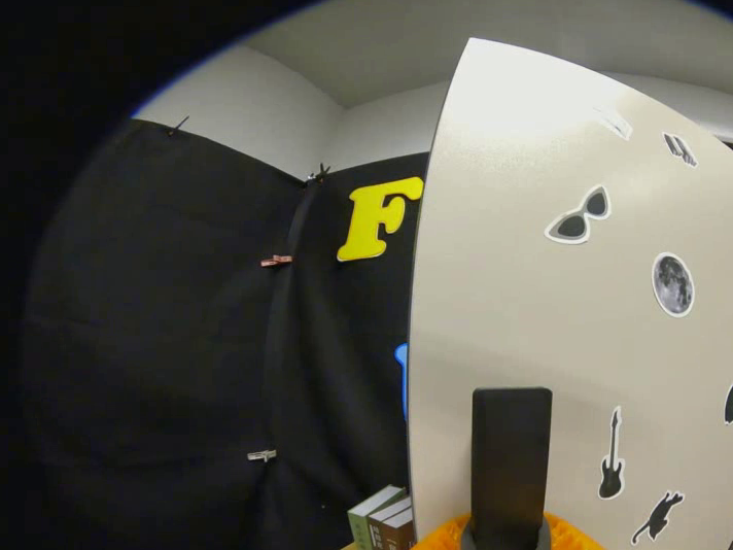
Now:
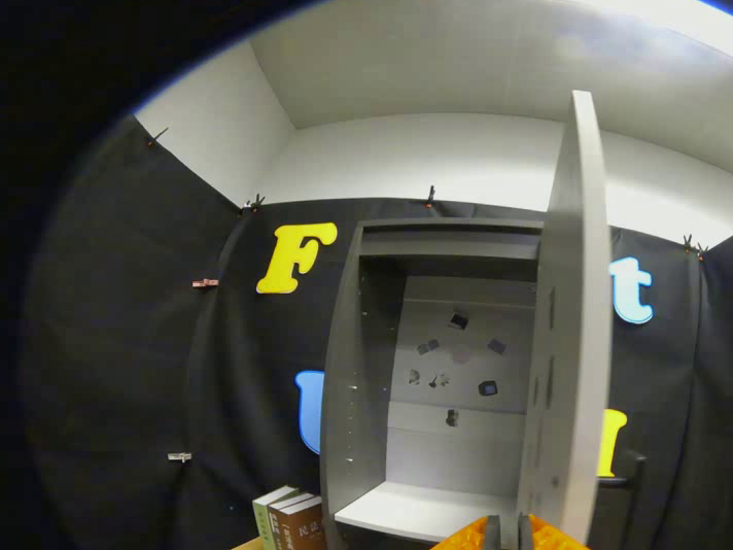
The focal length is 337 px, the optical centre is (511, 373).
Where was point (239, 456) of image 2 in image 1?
[332, 449]
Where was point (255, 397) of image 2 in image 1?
[354, 381]
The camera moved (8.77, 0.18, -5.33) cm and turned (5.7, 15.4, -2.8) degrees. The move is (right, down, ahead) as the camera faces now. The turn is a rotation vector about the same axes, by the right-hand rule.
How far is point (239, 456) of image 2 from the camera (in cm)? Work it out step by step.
Match in image 1: (332, 449)
Lens distortion: too large to triangulate
Estimated depth ≈ 79.1 cm
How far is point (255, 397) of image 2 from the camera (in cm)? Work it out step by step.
Match in image 1: (354, 381)
Lens distortion: too large to triangulate
Estimated depth ≈ 82.3 cm
